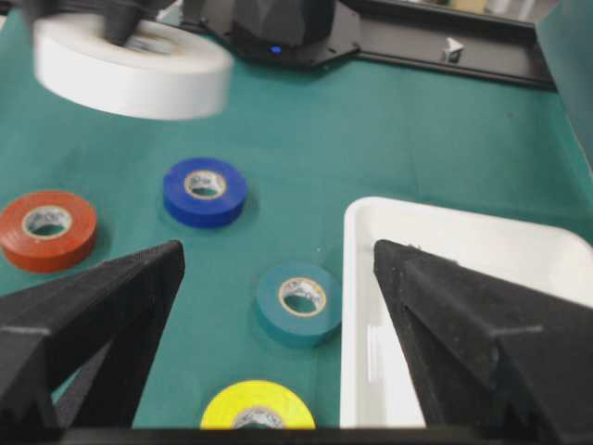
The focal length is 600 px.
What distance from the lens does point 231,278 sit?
1.544ft

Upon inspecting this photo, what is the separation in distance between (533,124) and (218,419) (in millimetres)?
526

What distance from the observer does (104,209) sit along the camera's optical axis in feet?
1.64

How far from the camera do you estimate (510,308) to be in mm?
97

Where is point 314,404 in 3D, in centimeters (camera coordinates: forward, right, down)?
(40.8, 1.5, 11.9)

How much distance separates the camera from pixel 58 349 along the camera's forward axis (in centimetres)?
8.8

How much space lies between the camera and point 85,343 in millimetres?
97

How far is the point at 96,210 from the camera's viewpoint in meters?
0.49

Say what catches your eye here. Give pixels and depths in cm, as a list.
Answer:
- red roll (46, 230): 47.1 cm
- teal roll (299, 303): 46.1 cm
- yellow roll (258, 414): 38.3 cm
- blue roll (205, 191): 52.9 cm

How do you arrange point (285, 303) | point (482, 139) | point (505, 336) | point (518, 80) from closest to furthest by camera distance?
1. point (505, 336)
2. point (285, 303)
3. point (482, 139)
4. point (518, 80)

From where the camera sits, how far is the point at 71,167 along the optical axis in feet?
1.72

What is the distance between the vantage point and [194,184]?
52.4 cm

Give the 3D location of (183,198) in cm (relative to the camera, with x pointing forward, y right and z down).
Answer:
(50.0, -9.1, -2.6)

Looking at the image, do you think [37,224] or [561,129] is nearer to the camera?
[37,224]

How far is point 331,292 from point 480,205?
0.21 metres

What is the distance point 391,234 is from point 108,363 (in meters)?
0.41

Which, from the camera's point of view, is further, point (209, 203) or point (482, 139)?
point (482, 139)

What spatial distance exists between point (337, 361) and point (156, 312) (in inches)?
12.44
